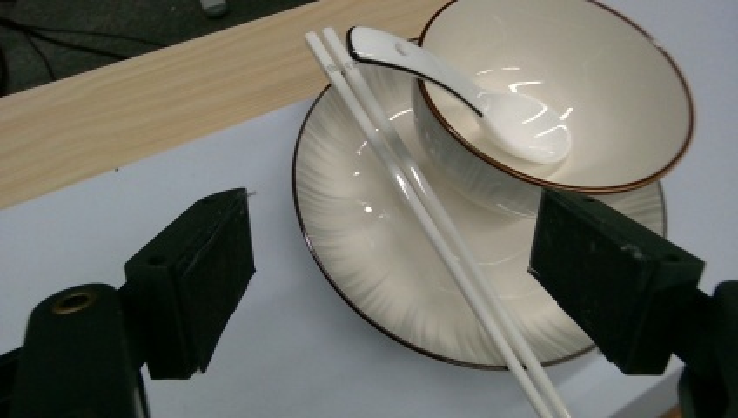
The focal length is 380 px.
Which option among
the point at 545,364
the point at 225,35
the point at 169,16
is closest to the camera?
the point at 545,364

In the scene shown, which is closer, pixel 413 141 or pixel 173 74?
pixel 413 141

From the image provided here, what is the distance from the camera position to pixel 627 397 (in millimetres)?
174

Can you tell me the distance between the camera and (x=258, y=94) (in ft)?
0.85

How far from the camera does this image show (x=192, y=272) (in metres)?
0.07

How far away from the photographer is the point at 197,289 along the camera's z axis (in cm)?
7.2

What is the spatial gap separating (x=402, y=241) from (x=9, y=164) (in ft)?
0.80

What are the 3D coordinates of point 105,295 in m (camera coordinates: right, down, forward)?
(-0.045, 0.015, 0.065)

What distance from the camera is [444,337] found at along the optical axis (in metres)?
0.16

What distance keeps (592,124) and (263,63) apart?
0.21 m

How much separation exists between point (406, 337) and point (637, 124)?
0.14m

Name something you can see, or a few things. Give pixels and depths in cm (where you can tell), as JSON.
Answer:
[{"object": "plate", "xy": [366, 262], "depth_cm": 18.2}, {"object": "chopsticks", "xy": [418, 209]}, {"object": "bowl", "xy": [559, 89], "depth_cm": 19.1}, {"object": "spoon", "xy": [470, 91], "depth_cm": 16.7}]

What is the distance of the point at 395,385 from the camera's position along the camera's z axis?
0.559ft

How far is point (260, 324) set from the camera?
0.18 metres

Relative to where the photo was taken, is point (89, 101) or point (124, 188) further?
point (89, 101)

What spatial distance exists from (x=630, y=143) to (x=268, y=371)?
19.1 centimetres

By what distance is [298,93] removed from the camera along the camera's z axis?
261mm

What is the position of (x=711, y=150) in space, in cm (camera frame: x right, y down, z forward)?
(21.2, -3.6, 23.2)
